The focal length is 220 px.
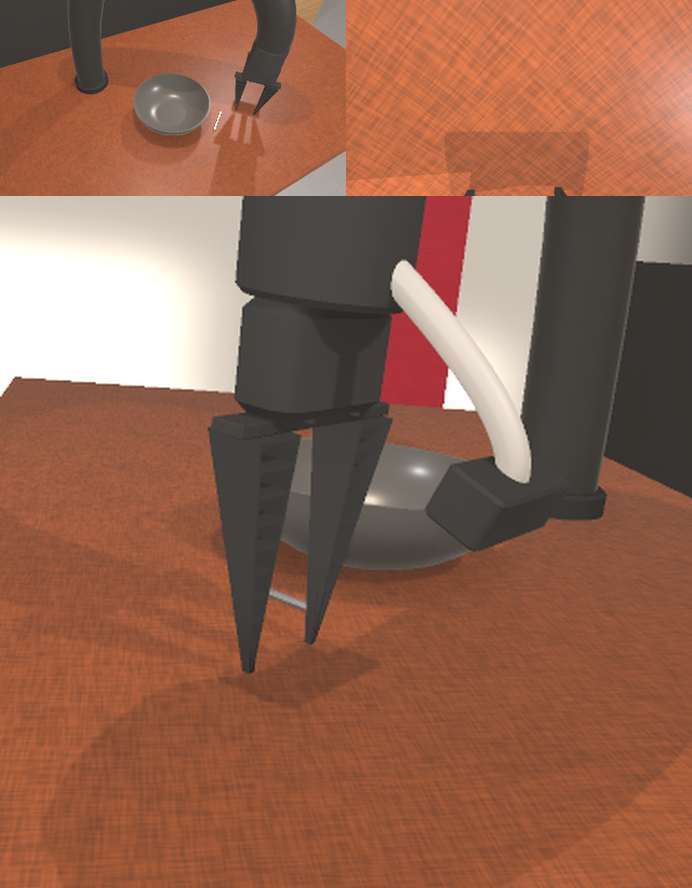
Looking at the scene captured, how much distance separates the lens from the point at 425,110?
101 mm

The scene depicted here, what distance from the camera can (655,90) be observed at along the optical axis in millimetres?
99

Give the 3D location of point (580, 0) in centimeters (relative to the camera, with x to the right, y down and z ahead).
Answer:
(2.4, -3.7, 8.4)

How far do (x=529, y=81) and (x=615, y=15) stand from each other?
0.142ft

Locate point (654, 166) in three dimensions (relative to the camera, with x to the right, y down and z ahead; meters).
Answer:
(0.073, 0.037, 0.117)

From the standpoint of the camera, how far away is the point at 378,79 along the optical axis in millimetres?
95

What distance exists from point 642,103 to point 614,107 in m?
0.01

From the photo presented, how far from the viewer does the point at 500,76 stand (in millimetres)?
95

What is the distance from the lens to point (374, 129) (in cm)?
10.5

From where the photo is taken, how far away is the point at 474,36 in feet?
0.29

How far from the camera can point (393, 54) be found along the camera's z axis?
0.09 metres

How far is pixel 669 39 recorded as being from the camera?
0.09 m

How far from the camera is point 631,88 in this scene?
99 millimetres

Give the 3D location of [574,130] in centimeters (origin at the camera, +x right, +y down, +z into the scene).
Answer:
(2.7, 1.6, 10.7)
